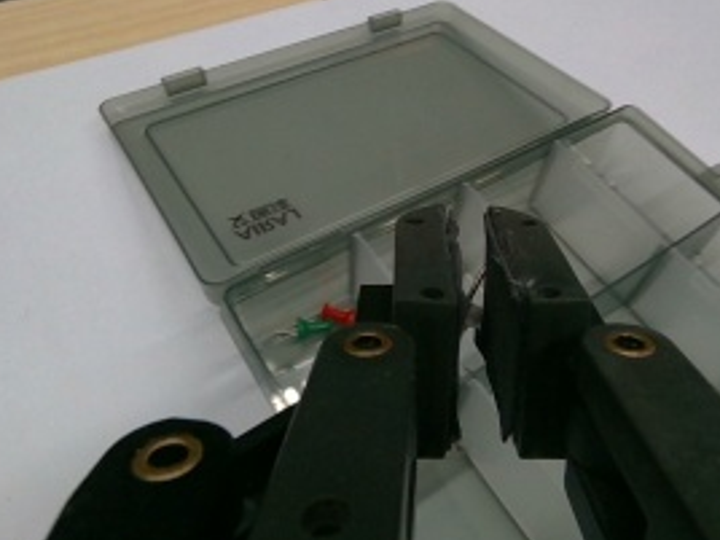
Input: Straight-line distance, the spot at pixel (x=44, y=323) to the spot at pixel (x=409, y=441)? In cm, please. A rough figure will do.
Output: 20 centimeters
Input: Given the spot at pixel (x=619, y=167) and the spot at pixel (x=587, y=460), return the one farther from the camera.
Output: the spot at pixel (x=619, y=167)
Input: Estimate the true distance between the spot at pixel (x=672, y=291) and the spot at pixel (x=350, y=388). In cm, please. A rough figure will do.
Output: 19 centimeters
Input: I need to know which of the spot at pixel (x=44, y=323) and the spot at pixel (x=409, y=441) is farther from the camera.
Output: the spot at pixel (x=44, y=323)
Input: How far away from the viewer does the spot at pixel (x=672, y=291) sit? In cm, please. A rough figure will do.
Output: 21 centimeters
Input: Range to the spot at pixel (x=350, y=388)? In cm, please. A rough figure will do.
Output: 7 centimeters
